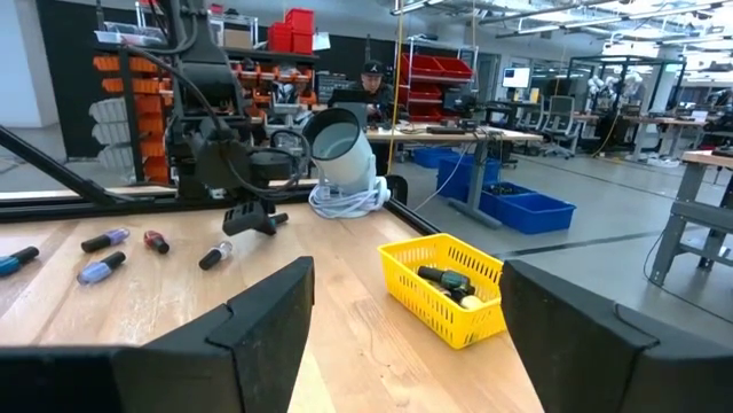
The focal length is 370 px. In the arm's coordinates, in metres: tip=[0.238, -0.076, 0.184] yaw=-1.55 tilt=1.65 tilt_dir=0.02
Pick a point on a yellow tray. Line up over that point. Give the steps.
Yellow tray: pixel (464, 326)
Spot straight below the gripper: below the image
Error right in the image: about 0.086 m
Error up in the image: about 0.201 m
Image right, in the arm's axes = (cos(yaw), sin(yaw)) = (cos(-1.55), sin(-1.55)) = (0.021, -1.000)
Image up, in the arm's axes = (-sin(yaw), cos(yaw)) = (1.000, 0.021)
Move = error right * image right + error up * image up = 0.086 * (0.021, -1.000) + 0.201 * (1.000, 0.021) = (0.203, -0.082) m
New position = tip + move = (0.238, -0.076) + (0.203, -0.082) = (0.441, -0.158) m
Length of the move = sqrt(0.203^2 + (-0.082)^2) = 0.219 m
Already lined up (within 0.02 m)? 0.219 >= 0.02, so no
